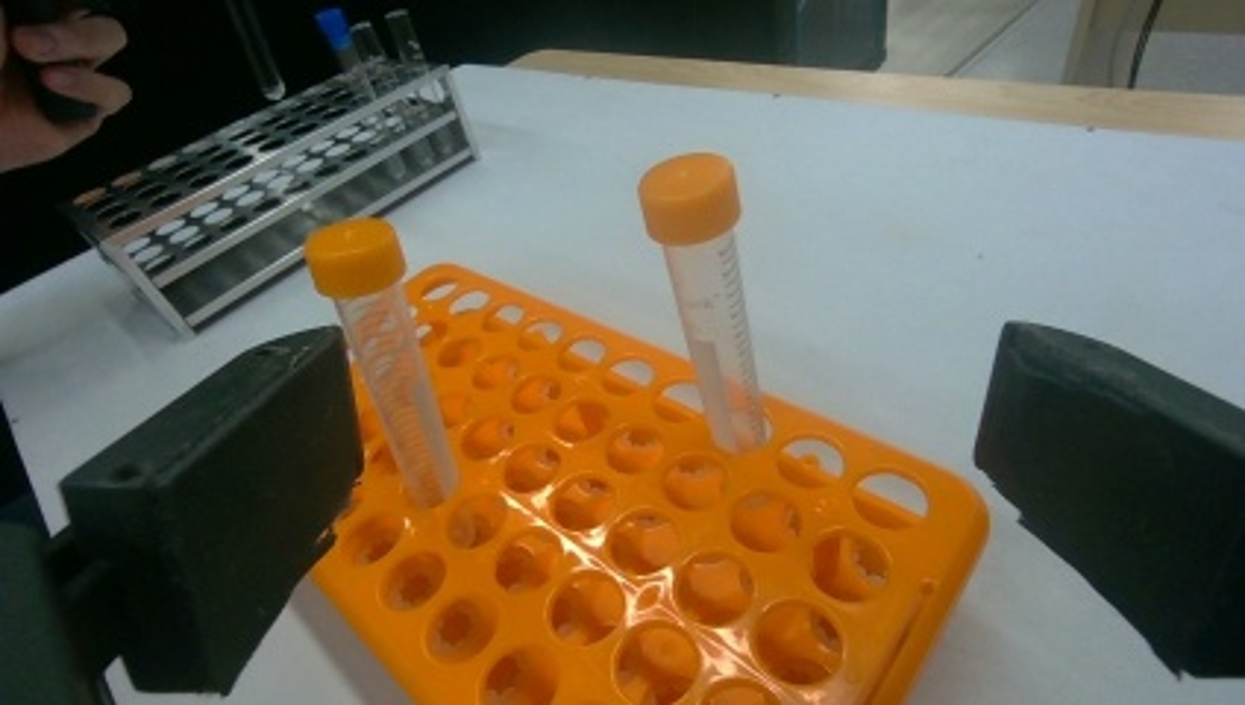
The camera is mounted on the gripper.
1. From the camera's view, the space between the orange cap @ x=688, y=192 and the blue cap @ x=336, y=36 lies on which side of the orange cap @ x=688, y=192, left or right?
left
2. Which appears later when sweeping across the photo from left to right, the orange cap @ x=688, y=192 or the blue cap @ x=336, y=36?
the orange cap
3. In a depth map where nearer surfaces are rendered brighter, which of the blue cap @ x=336, y=36 or the orange cap @ x=688, y=192 would appear brighter?
the orange cap
